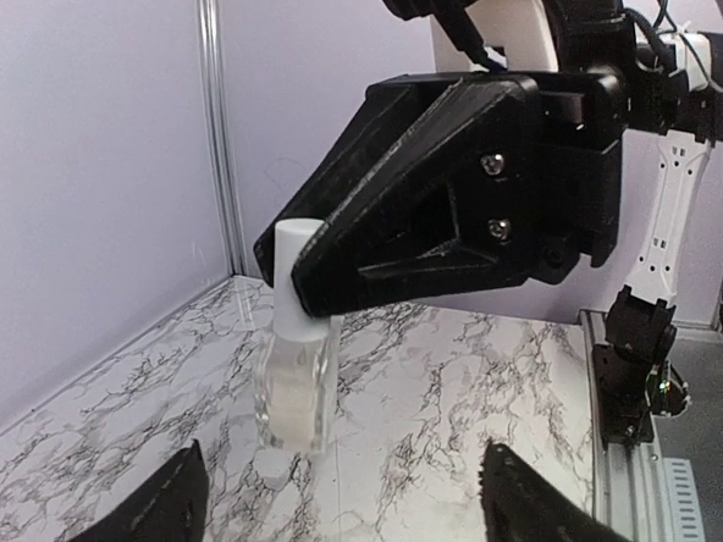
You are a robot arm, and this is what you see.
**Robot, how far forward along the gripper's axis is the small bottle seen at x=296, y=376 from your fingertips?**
around 1 in

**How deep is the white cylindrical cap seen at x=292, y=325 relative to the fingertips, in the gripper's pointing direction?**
around 1 in

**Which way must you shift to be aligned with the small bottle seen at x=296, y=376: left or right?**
left

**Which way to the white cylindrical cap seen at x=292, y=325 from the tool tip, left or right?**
left

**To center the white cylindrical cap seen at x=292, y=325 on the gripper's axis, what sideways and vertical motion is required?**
1 in to the left, then 1 in up

